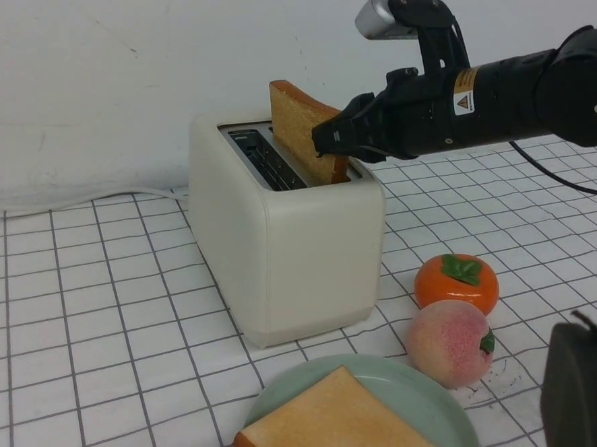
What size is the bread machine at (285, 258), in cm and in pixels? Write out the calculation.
Actual span ≈ 17.0 cm
Edge pixels: (284, 342), (287, 150)
Span in pixels = √((287 − 284)² + (342 − 150)²) = 192 px
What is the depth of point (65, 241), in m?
0.656
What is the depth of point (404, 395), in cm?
51.8
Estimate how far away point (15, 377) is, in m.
0.489
